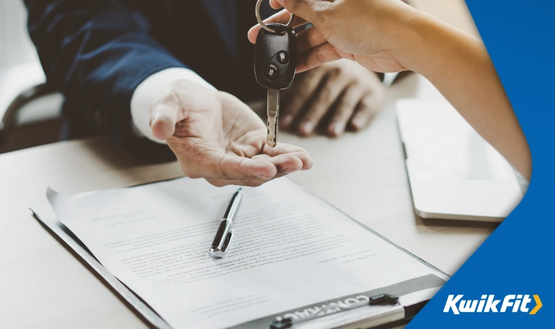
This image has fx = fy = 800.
width check, the white shirt cuff vs 0.2 m: is it wider
Reply YES or NO.
NO.
gripper aperture needed for the silver pen?
About 0.012 m.
In the real world, how wide is the car key at [274, 68]?
About 0.038 m.
How much does the car key at [274, 68] measure along its longest side?
About 0.114 m.
At what distance from the camera does the silver pen appear?
About 0.724 m.
whats closer to the camera the white shirt cuff or the car key at [274, 68]
The car key.
